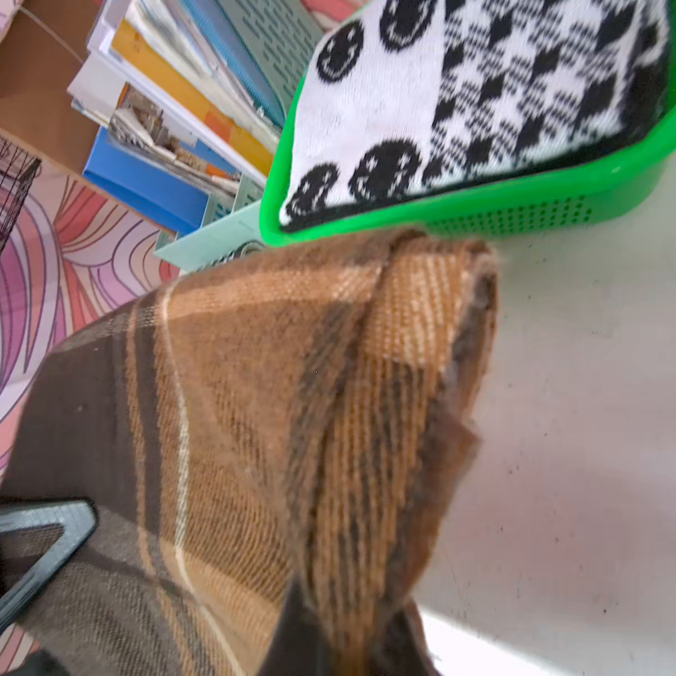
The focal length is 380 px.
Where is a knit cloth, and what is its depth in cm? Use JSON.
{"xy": [453, 94], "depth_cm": 27.9}
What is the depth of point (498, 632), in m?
0.243
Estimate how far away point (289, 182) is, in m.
0.426
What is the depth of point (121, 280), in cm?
72.4
